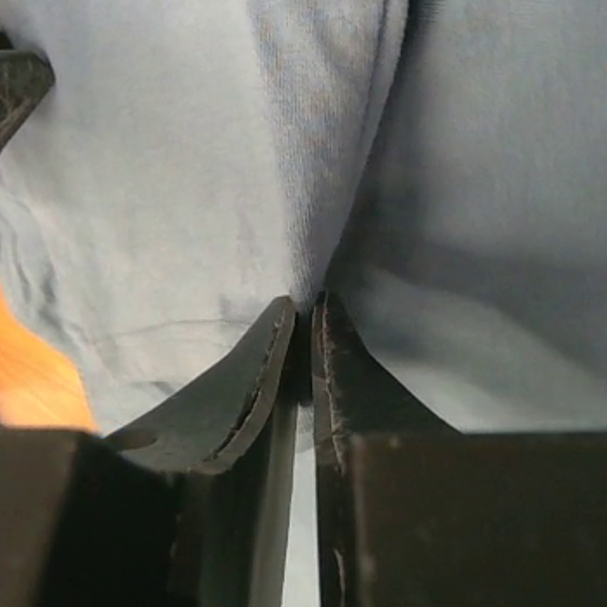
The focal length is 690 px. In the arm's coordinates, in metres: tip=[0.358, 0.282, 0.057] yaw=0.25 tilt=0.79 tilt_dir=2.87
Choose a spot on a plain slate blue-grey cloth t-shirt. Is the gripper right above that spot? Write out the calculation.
Plain slate blue-grey cloth t-shirt: pixel (519, 73)
Going straight down, the gripper lands at: (364, 272)
Error right in the picture: about 0.034 m
Error up in the picture: about 0.054 m
Picture right, in the arm's axes = (cos(yaw), sin(yaw)) = (cos(0.25), sin(0.25)) = (0.969, 0.247)
Picture up, in the arm's axes = (-sin(yaw), cos(yaw)) = (-0.247, 0.969)
Move = error right * picture right + error up * picture up = 0.034 * (0.969, 0.247) + 0.054 * (-0.247, 0.969) = (0.020, 0.061) m
Goal = tip + move = (0.358, 0.282) + (0.020, 0.061) = (0.378, 0.343) m
Distance to move = sqrt(0.020^2 + 0.061^2) = 0.064 m
Lined up (within 0.02 m)? 0.064 >= 0.02, so no
